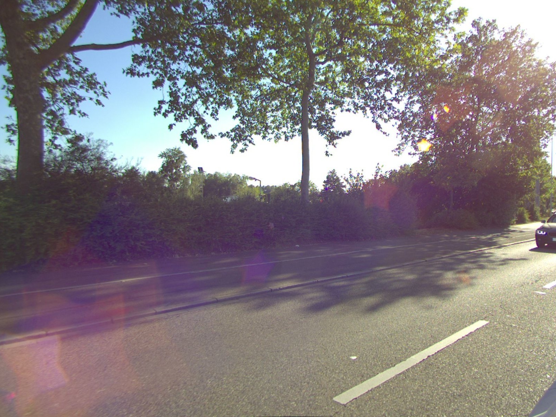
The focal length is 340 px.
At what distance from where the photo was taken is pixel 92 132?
9293 mm

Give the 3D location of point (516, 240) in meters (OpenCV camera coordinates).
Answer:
(10.87, 1.43, 15.23)

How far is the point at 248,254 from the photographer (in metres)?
10.1

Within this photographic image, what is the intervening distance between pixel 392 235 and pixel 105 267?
12.5 meters

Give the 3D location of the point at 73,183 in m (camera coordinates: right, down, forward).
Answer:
(-5.08, -0.60, 8.86)

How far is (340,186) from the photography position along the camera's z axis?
56.2 feet

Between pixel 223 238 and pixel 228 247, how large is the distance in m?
0.43

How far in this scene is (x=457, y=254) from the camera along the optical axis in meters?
11.1

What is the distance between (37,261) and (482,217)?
26.0 m

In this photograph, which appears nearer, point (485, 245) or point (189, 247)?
point (189, 247)

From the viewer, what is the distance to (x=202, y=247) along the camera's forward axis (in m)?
10.1

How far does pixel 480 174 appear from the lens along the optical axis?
20972 millimetres

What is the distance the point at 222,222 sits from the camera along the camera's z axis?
34.1 feet

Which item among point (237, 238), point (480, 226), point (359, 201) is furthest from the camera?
point (480, 226)

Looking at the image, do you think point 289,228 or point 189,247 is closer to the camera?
point 189,247

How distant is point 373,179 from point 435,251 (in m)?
6.47

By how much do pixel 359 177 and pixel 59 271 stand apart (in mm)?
12954

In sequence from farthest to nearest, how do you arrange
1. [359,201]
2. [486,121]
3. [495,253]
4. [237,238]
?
1. [486,121]
2. [359,201]
3. [495,253]
4. [237,238]

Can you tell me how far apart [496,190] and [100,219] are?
85.9 ft

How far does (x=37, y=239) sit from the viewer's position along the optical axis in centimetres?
762

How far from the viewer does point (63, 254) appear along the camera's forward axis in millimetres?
8088

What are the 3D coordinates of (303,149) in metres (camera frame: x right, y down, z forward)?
(1.08, -2.34, 14.15)
